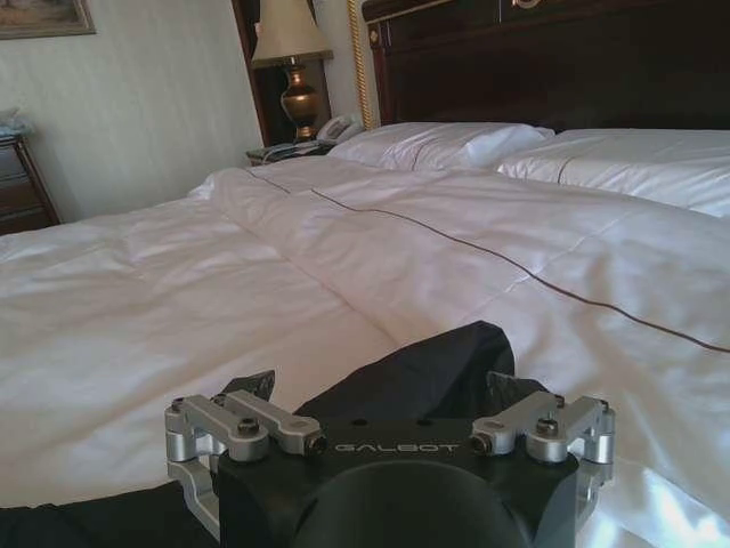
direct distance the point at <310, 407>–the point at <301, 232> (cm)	55
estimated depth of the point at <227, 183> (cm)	143
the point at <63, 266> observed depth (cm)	105
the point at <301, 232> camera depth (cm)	90
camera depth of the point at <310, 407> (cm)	39
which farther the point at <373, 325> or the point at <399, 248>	point at <399, 248>
